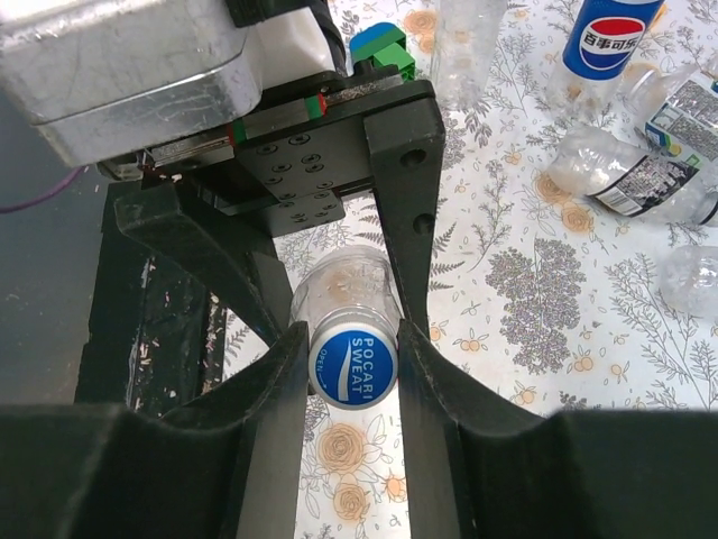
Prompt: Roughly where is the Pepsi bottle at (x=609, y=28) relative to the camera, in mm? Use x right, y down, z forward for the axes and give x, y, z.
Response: 209, -205, 364

